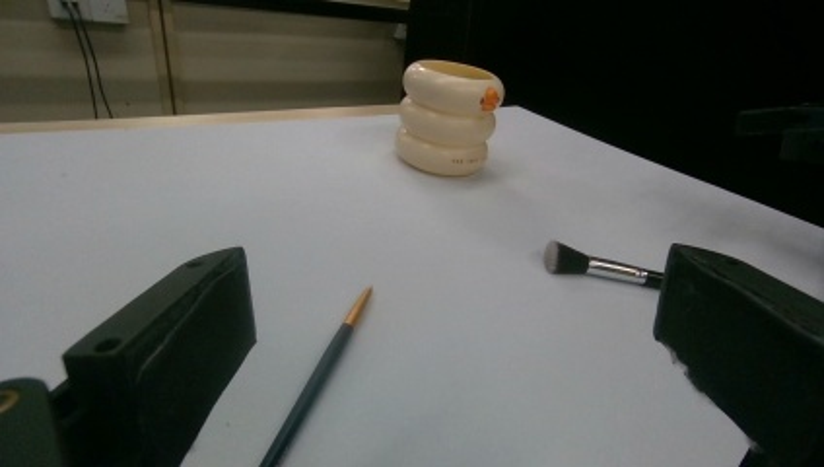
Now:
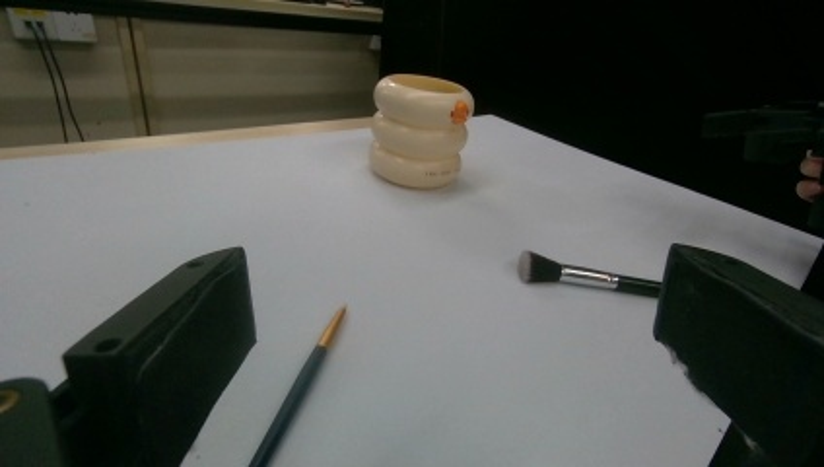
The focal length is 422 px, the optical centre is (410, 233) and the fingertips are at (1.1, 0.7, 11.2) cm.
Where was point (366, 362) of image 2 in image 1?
[390, 344]
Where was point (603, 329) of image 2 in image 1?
[630, 323]
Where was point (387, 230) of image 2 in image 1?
[413, 216]
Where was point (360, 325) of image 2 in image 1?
[384, 308]
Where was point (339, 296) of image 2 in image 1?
[363, 279]
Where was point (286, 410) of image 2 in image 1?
[309, 391]
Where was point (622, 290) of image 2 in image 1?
[651, 286]
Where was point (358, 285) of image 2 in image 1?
[382, 269]
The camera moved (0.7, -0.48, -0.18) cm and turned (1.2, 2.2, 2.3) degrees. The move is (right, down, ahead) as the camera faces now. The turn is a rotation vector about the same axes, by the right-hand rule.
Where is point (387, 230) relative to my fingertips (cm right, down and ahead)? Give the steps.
In image 1: (413, 216)
Lens distortion: small
With the camera's turn undone = (413, 216) rotated by (-1.2, -2.2, -2.3) degrees = (396, 225)
Shift in x = 396 - 387 = 9 px, too small to triangulate
Depth by eye: about 35.5 cm
Right of the camera = (x - centre x) * depth / focal length = (387 - 410) * 35.5 / 422 = -1.9 cm
Down from the camera = (y - centre y) * depth / focal length = (230 - 233) * 35.5 / 422 = -0.3 cm
From the fingertips = (right, down, depth) - fingertips = (-1.9, -0.3, 35.5) - (1.1, 0.7, 11.2) = (-3.0, -1.0, 24.3) cm
Between the fingers? no
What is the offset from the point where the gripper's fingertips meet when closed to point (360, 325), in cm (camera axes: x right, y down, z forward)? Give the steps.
In image 1: (384, 308)
Lens distortion: small
With the camera's turn undone = (384, 308) rotated by (-1.2, -2.2, -2.3) degrees = (371, 319)
Shift in x = 371 - 360 = 11 px
Pixels from centre = 371 - 410 = -39 px
Depth = (focal length * move right - pixels from centre * move ahead) / shift = (422 * 0.7 - (-39) * (-0.18)) / 11 = (295.4 - 7.02) / 11 = 288.38 / 11 = 26.2 cm
Right of the camera = (x - centre x) * depth / focal length = (360 - 410) * 26.2 / 422 = -3.1 cm
Down from the camera = (y - centre y) * depth / focal length = (325 - 233) * 26.2 / 422 = 5.7 cm
From the fingertips = (right, down, depth) - fingertips = (-3.1, 5.7, 26.2) - (1.1, 0.7, 11.2) = (-4.2, 5.0, 15.0) cm
Between the fingers? no
